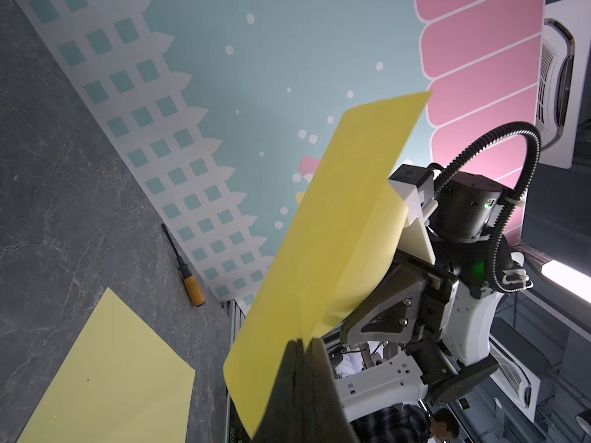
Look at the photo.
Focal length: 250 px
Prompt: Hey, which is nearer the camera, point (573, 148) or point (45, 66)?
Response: Point (45, 66).

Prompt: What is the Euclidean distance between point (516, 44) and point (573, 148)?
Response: Approx. 163.0 centimetres.

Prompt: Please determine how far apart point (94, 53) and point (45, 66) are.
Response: Approx. 12.1 centimetres.

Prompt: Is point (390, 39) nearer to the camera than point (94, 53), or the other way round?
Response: Point (94, 53).

